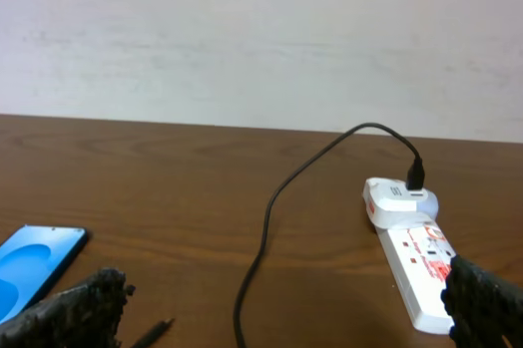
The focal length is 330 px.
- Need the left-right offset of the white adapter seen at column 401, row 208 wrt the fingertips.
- Should be 131 mm right.
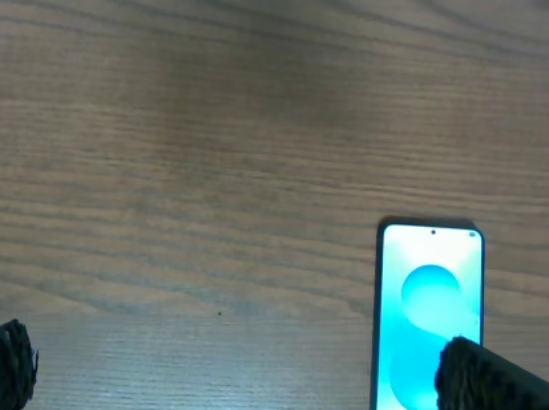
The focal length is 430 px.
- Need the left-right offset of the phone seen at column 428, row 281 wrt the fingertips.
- Should be 133 mm right.
